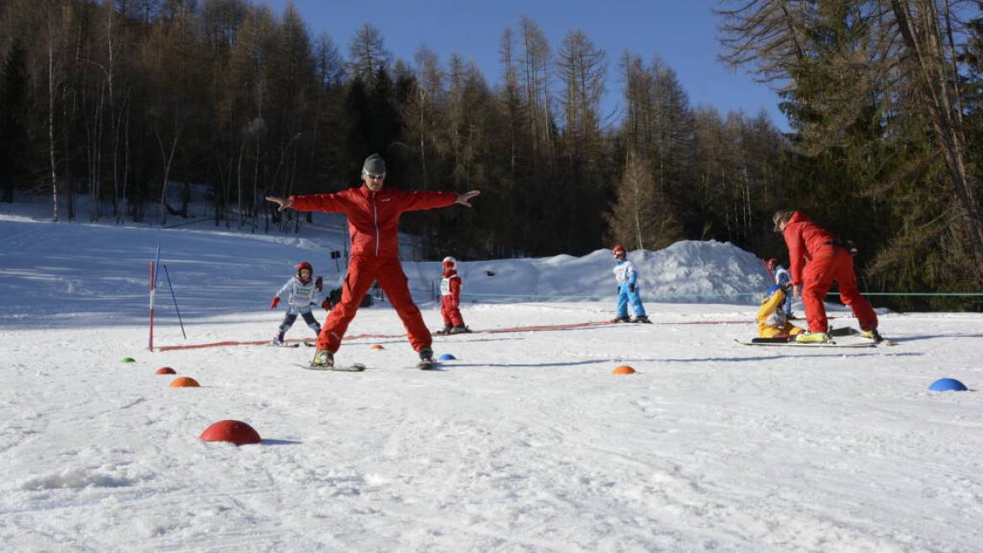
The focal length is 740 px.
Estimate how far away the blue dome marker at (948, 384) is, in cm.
547.3
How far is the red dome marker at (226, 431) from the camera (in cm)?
360.2
